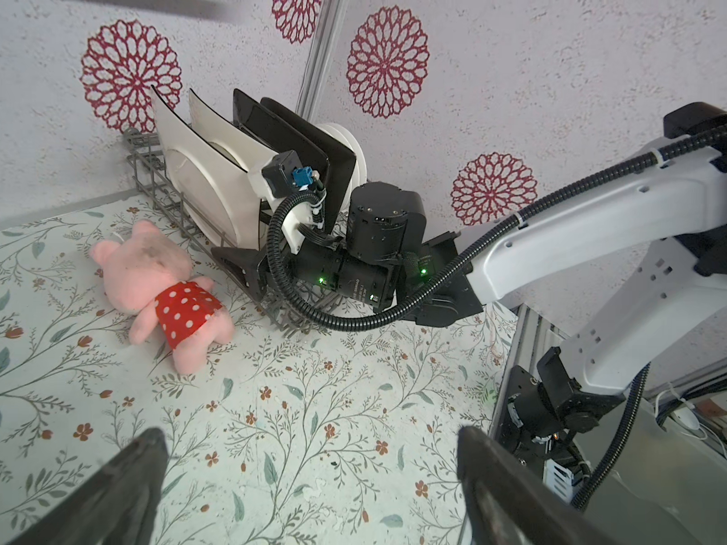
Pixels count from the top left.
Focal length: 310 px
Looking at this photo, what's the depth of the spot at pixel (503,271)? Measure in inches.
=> 12.3 inches
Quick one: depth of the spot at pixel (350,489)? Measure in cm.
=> 36.8 centimeters
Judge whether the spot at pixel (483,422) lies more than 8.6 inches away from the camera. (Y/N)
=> Y
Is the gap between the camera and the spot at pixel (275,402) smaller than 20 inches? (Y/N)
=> Y
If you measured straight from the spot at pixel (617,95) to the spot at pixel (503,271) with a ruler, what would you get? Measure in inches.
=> 19.7 inches
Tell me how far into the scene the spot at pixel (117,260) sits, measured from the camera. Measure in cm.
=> 33.6 centimeters
